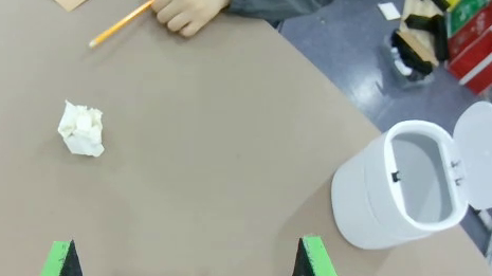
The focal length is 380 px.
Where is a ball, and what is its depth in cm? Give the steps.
Position in the image: (83, 130)
Edges: (76, 153), (89, 108)
Span in the image = √((89 - 76)² + (153 - 108)²) = 47 px
Physical span ≈ 6.0 cm
Depth = focal length · physical span / span in the image = 380 · 6.0 / 47 = 48.5 cm
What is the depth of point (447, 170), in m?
0.405
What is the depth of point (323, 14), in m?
1.848
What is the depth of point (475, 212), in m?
1.531
